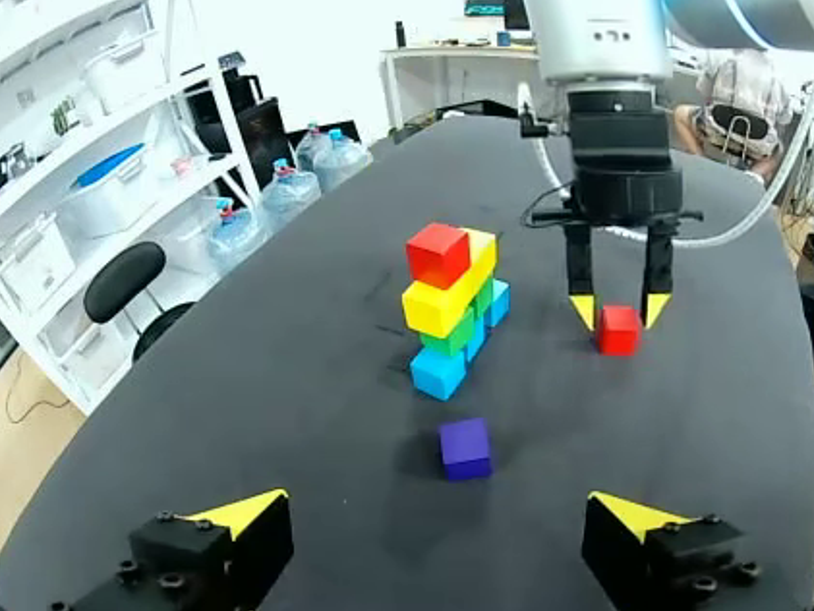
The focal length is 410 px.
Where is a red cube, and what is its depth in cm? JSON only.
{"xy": [437, 252], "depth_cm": 24.5}
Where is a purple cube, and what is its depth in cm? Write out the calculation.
Location: (463, 437)
Edge pixels: (462, 421), (468, 477)
Apparent size = sqrt((468 - 462)^2 + (477 - 421)^2) = 56 px
Real size: about 3.7 cm
Distance from the camera = focal length * real size / apparent size = 410 * 3.7 / 56 = 27.1 cm
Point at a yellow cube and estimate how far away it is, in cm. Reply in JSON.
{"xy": [432, 310], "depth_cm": 26.3}
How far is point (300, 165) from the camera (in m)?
1.88
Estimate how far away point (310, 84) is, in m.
2.02
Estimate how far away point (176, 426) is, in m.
0.32
